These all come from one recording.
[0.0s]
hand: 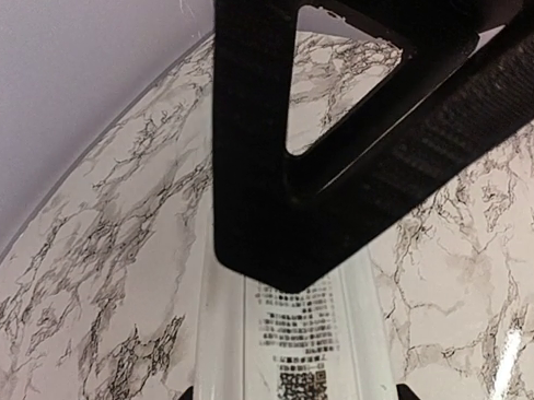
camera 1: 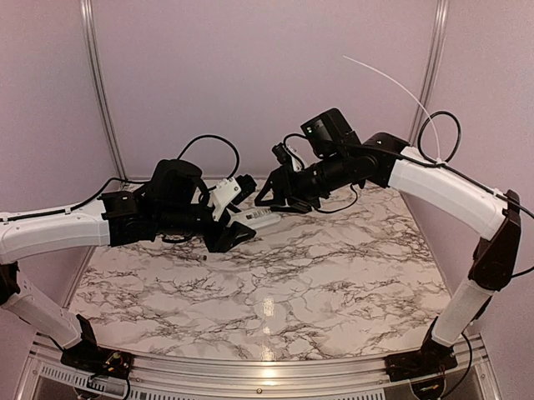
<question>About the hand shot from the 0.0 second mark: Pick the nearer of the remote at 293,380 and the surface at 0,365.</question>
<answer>the remote at 293,380</answer>
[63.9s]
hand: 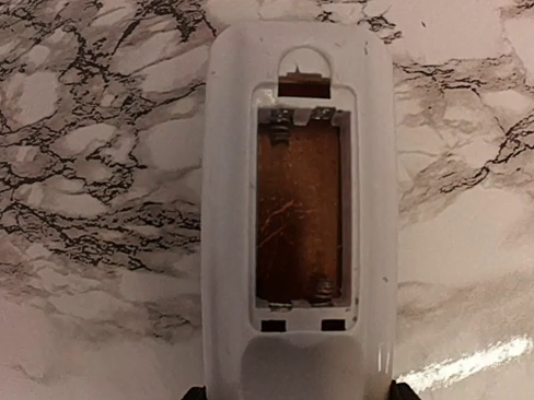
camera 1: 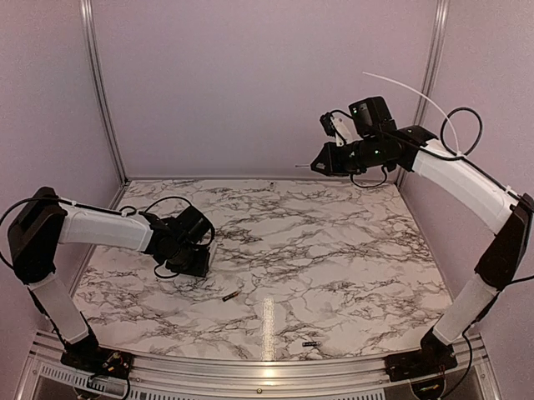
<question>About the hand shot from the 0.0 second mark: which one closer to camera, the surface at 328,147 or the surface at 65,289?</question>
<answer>the surface at 328,147</answer>
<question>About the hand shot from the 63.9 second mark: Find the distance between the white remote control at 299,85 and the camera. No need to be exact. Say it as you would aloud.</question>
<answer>nine centimetres</answer>
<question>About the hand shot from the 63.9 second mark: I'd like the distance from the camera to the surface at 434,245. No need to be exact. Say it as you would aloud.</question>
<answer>eleven centimetres</answer>
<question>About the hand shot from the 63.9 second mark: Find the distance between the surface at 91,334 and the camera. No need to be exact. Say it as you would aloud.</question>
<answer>twelve centimetres</answer>
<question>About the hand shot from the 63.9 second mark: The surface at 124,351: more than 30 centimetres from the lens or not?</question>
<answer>no</answer>
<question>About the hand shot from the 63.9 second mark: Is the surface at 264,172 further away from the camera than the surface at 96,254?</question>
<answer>no</answer>
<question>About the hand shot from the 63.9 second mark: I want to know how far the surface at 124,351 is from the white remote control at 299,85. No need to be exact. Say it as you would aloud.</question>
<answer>ten centimetres</answer>
